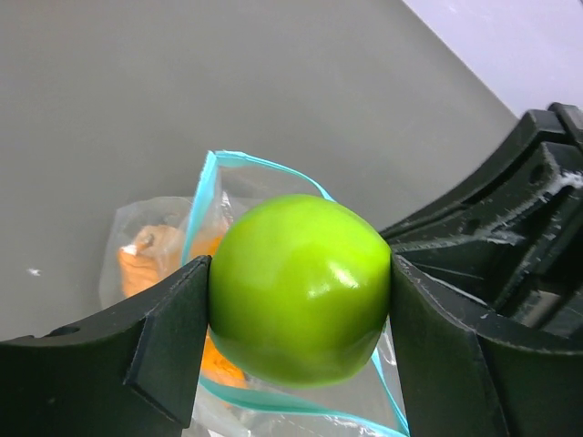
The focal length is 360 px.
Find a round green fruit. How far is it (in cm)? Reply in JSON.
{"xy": [298, 282], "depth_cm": 11.8}
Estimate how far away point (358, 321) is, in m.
0.12
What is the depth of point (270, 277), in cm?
12.0
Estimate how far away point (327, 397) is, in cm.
28.3
